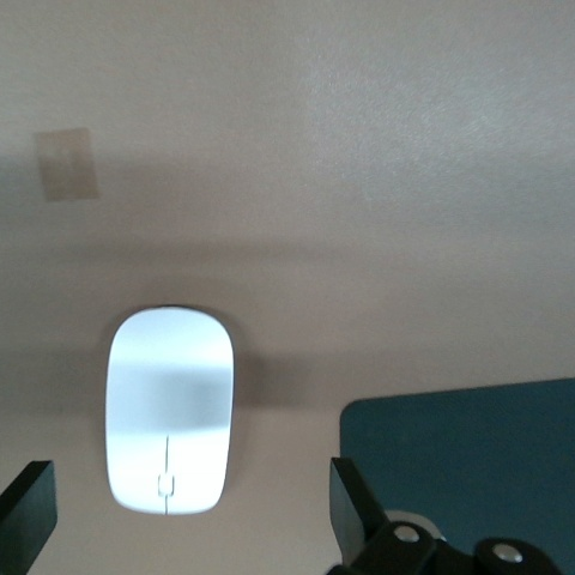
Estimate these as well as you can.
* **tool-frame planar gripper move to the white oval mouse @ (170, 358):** left 1.5 centimetres, up 2.7 centimetres
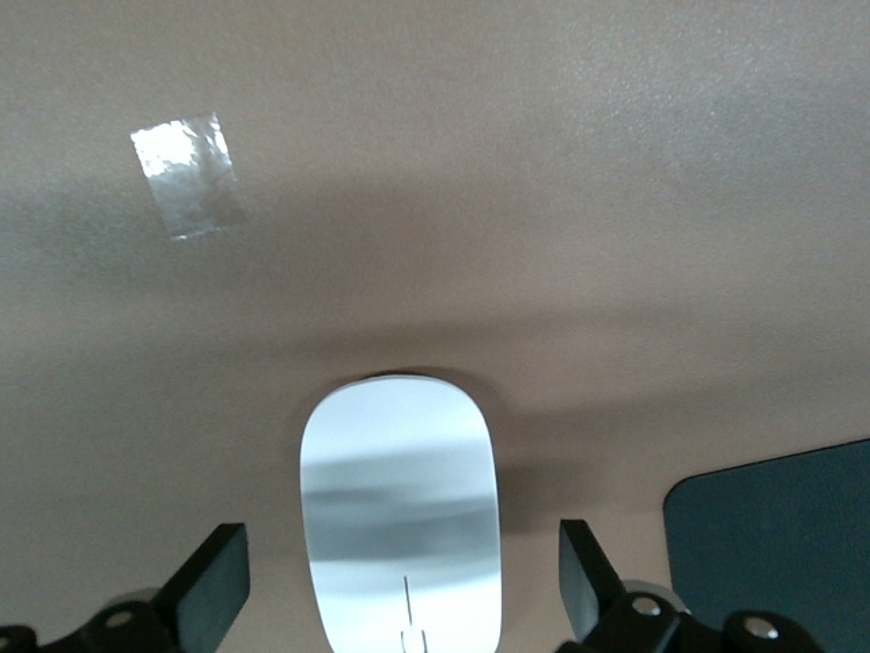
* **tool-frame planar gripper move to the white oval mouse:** left 0.1 centimetres, up 1.3 centimetres
